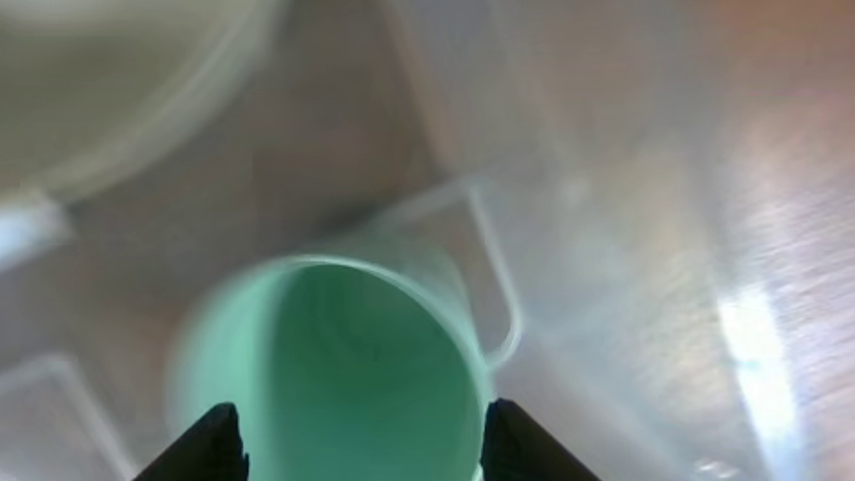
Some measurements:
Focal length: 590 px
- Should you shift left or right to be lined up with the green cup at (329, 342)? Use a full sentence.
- With the gripper as reference, the green cup at (329, 342) sits to the left.
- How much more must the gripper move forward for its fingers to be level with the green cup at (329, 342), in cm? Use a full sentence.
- In the gripper's forward direction, the gap from the tips to the green cup at (329, 342) measures 12 cm.
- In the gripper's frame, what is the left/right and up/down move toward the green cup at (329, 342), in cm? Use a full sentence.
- The in-plane displacement from the gripper axis to the green cup at (329, 342) amounts to 2 cm left and 7 cm down.
